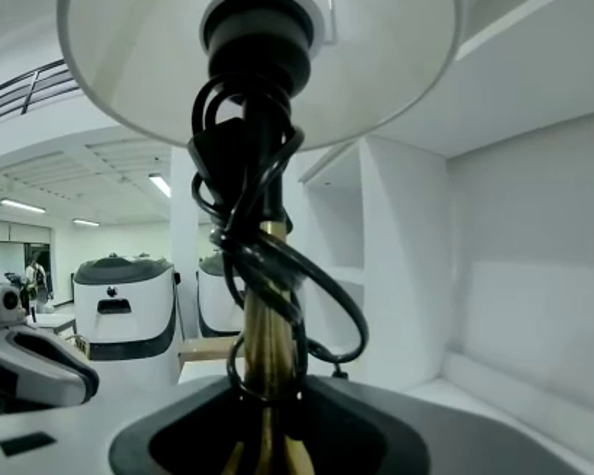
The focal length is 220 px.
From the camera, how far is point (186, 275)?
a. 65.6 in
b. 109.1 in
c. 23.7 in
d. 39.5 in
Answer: a
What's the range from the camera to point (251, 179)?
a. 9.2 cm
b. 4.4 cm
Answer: a
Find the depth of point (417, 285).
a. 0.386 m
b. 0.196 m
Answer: a
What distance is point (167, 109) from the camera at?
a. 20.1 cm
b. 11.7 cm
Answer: b
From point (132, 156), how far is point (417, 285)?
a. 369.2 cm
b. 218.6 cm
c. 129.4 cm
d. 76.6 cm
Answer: a
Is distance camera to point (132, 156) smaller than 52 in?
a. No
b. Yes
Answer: a
